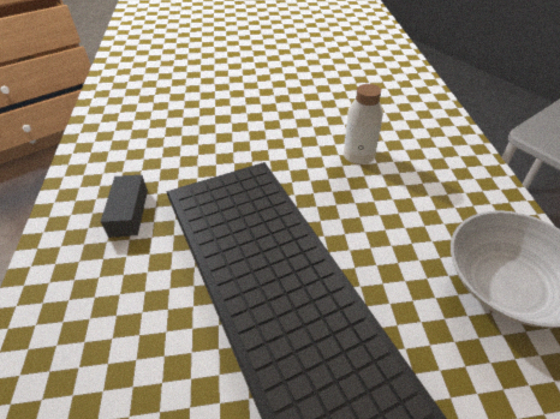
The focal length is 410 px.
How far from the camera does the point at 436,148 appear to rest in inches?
22.66

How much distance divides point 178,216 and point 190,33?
53.5cm

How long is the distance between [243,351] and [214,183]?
0.727ft

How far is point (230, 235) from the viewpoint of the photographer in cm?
44.4

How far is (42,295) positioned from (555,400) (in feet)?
1.581

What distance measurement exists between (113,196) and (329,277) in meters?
0.263

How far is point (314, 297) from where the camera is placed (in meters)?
0.387

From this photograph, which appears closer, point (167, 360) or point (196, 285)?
point (167, 360)

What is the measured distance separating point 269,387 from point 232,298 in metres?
0.094

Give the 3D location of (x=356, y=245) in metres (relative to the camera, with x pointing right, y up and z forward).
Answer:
(0.086, -0.041, 0.453)

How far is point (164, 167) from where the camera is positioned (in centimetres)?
55.4

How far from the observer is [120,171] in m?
0.550

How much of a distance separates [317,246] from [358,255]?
0.156ft

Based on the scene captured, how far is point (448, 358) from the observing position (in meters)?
0.357

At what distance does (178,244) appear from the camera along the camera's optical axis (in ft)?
1.507

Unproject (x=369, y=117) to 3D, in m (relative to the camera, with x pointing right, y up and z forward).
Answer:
(0.111, 0.114, 0.503)

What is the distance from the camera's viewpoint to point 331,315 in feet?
1.223

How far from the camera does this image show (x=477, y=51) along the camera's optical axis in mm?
2479

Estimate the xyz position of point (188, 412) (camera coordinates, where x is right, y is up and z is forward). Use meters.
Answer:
(-0.075, -0.166, 0.333)
